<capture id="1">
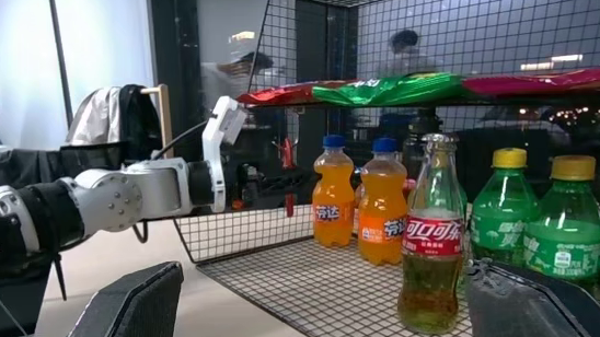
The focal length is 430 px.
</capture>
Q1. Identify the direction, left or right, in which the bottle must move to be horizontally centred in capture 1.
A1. Left

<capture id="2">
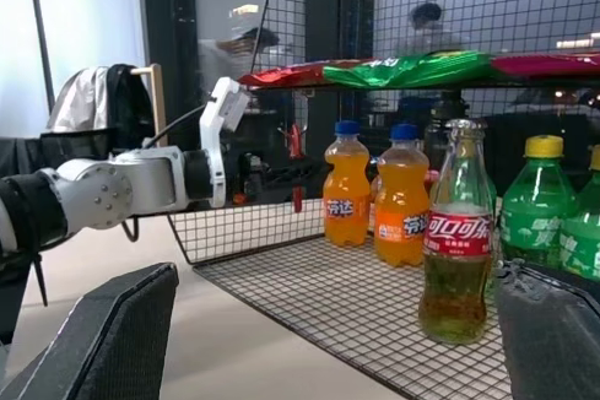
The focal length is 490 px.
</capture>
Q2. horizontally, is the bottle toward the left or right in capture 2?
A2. Right

